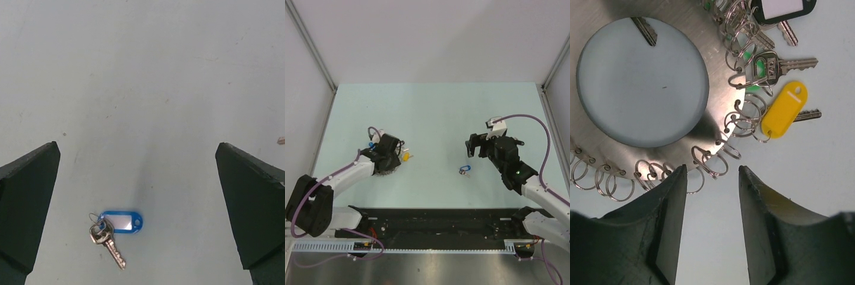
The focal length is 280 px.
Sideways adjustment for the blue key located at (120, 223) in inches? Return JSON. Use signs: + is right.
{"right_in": -0.8}
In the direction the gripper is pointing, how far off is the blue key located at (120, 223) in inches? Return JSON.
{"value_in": 0.7}
